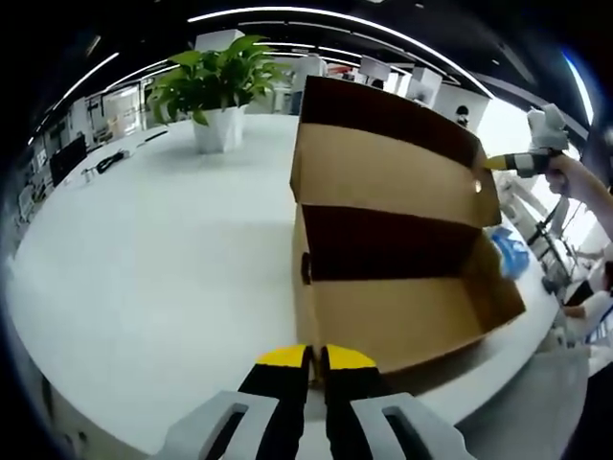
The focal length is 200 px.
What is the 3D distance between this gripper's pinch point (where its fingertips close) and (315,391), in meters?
0.088

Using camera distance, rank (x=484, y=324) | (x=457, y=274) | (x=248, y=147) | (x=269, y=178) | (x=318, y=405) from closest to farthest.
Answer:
(x=318, y=405), (x=484, y=324), (x=457, y=274), (x=269, y=178), (x=248, y=147)

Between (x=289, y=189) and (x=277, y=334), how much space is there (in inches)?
10.68

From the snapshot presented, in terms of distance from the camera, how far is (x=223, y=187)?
347 mm

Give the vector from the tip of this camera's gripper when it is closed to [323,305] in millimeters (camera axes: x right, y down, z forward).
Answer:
(9, 7, 85)

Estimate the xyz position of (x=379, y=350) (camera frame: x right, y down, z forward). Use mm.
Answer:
(64, 102, 183)

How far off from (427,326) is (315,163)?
231 millimetres

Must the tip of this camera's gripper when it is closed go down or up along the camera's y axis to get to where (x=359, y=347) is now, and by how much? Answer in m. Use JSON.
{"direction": "down", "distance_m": 0.046}

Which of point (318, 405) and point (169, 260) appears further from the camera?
point (169, 260)

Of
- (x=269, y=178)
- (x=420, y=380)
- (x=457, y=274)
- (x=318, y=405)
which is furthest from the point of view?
(x=269, y=178)

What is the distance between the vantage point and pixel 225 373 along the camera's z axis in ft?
0.508

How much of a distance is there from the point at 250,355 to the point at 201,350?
5.3 cm

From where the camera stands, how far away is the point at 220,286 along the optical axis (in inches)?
8.54

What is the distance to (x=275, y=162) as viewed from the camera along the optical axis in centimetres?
44.6

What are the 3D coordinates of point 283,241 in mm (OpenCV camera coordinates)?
(-48, -13, 279)

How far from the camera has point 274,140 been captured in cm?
55.6

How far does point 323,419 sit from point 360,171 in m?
0.263

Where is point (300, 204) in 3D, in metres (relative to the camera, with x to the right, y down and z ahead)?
(-0.016, -0.043, 0.183)

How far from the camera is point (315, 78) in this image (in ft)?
0.555

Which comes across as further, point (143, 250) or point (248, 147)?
point (248, 147)

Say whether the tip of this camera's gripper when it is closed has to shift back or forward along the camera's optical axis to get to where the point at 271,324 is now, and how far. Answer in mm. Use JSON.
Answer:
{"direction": "forward", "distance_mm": 76}

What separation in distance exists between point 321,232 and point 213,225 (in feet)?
0.583

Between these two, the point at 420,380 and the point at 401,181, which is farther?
the point at 401,181

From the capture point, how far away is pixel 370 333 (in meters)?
0.195

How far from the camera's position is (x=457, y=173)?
25.0 cm

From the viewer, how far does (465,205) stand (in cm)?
24.7

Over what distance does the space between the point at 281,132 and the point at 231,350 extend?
68.6 centimetres
